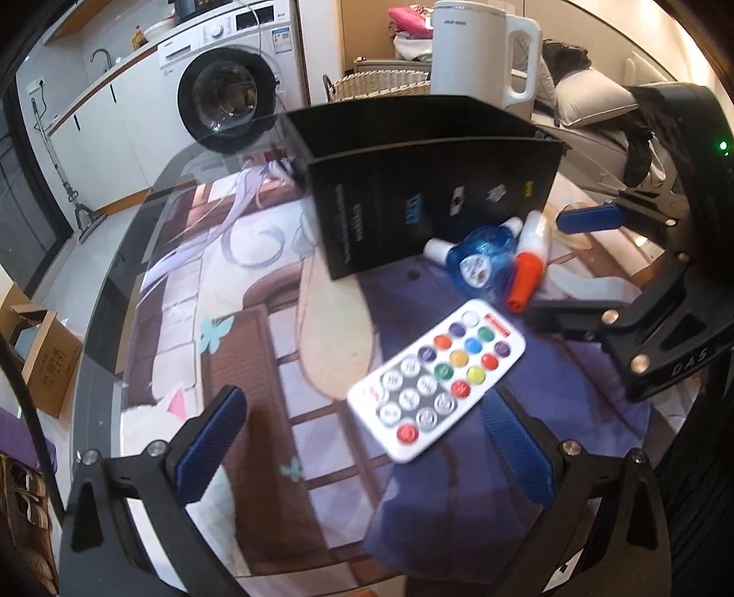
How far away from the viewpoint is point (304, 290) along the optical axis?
0.161 meters

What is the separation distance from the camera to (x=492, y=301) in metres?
0.141

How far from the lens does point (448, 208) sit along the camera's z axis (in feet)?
0.498

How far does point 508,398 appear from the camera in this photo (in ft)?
0.310

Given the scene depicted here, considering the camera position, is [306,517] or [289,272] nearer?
[306,517]

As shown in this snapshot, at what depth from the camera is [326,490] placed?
0.097 m

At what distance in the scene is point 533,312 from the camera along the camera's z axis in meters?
0.123

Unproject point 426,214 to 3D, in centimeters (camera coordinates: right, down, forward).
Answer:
(3.5, -5.1, 15.0)

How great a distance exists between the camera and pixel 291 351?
137 mm

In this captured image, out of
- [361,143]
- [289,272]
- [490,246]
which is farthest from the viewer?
[361,143]

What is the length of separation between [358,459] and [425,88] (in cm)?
99.2

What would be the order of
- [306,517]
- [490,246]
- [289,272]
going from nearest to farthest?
[306,517] → [490,246] → [289,272]

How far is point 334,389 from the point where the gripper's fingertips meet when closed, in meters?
0.015

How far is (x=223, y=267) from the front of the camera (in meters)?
0.179

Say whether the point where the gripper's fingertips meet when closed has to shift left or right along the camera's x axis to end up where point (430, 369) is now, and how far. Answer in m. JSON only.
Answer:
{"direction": "right", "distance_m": 0.029}

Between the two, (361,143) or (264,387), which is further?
(361,143)

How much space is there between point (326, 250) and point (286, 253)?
0.161 feet

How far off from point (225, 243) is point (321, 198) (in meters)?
0.115

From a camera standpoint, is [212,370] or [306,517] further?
[212,370]

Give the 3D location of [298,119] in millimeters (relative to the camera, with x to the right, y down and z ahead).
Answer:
(-51, -144, 179)

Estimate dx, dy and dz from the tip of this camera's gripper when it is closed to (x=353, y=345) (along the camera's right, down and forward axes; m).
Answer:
(-0.006, -0.015, 0.007)

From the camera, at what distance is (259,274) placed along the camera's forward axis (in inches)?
6.73

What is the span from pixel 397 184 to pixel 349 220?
2.9 cm

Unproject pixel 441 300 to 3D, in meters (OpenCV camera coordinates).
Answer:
(0.042, -0.003, 0.151)

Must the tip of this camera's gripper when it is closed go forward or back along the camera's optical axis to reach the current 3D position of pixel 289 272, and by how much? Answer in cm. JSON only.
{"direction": "forward", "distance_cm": 4.0}

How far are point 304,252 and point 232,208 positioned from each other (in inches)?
4.22

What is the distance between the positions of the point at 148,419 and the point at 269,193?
20.8 centimetres
